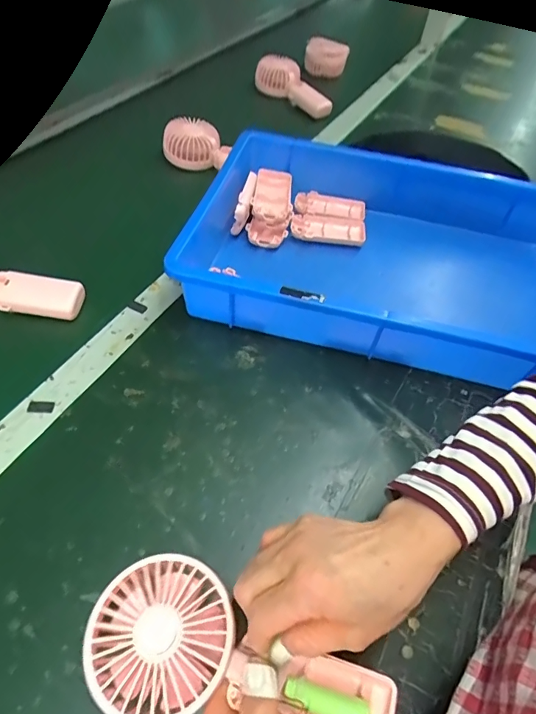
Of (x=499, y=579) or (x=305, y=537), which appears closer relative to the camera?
(x=305, y=537)

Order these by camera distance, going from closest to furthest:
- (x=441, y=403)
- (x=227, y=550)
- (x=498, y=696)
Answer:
1. (x=498, y=696)
2. (x=227, y=550)
3. (x=441, y=403)

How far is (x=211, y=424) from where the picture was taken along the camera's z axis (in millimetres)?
408

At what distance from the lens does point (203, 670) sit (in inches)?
10.04

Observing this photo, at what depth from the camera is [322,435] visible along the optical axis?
41.0 cm

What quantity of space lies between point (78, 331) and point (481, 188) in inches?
22.18

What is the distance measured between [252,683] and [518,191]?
636 millimetres

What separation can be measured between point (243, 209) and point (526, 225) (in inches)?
15.81

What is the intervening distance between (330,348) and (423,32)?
0.976m

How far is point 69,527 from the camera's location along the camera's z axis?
0.348m

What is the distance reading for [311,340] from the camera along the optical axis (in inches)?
18.26

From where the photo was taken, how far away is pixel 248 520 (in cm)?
35.8

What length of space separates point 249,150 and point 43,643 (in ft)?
1.813

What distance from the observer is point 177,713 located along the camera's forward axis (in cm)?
24.5

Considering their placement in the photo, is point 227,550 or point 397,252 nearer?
point 227,550

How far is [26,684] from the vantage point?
0.936 feet

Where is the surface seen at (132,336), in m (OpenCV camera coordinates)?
(-0.145, -0.022, 0.467)

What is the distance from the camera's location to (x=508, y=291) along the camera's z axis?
62.4 cm

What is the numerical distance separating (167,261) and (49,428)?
18.8cm

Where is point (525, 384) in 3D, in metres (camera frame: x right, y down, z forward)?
(0.190, 0.020, 0.322)

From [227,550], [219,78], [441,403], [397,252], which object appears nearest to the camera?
[227,550]

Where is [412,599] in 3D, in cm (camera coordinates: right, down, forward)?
(8.2, 13.7, 24.7)

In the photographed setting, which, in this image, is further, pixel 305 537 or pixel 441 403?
pixel 441 403
